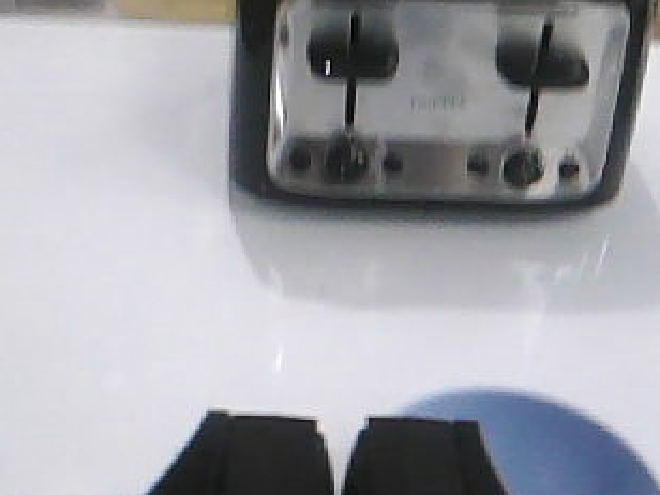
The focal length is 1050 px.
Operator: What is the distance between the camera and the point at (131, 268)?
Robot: 649 mm
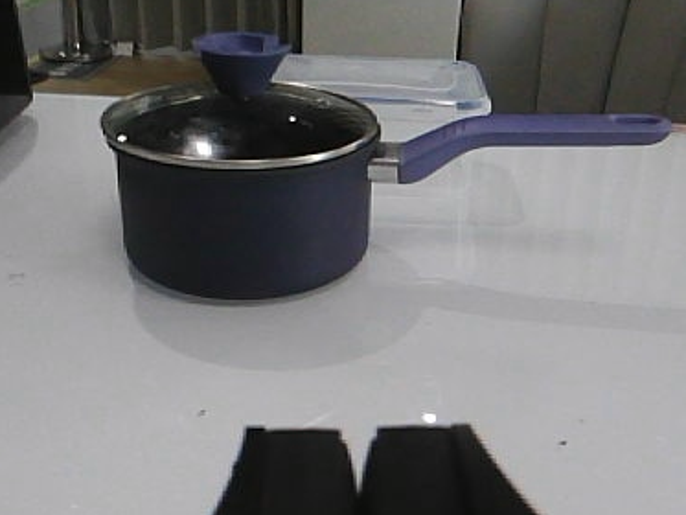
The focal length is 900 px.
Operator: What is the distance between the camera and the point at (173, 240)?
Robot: 533 mm
